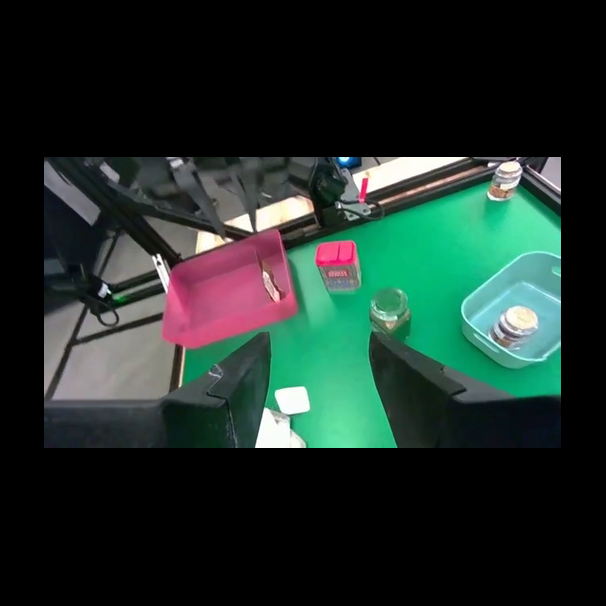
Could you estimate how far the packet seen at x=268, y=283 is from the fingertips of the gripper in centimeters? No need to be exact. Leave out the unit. 35
